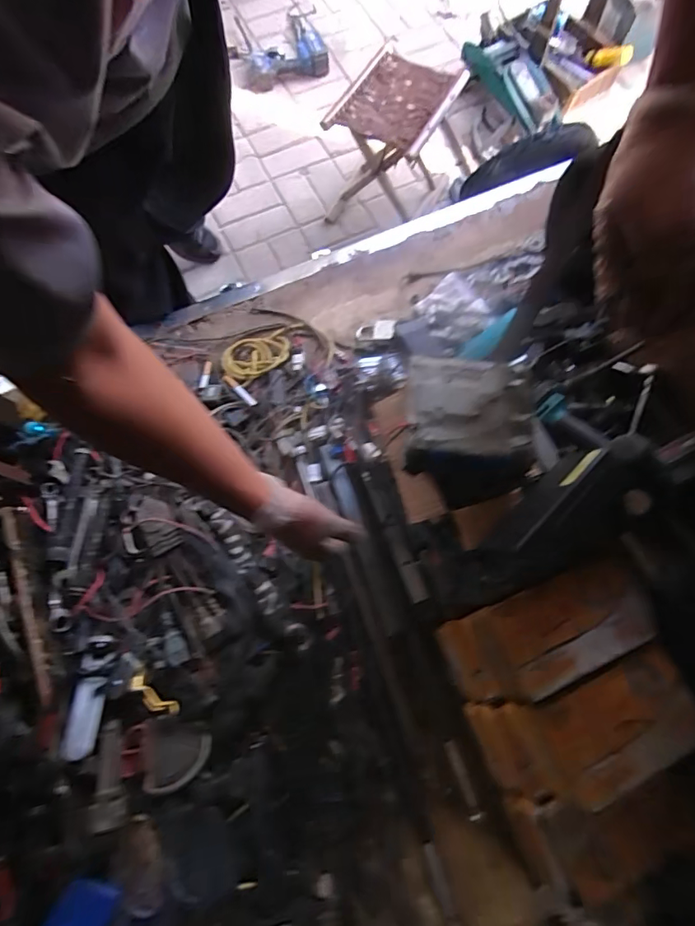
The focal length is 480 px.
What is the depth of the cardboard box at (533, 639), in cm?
59.9
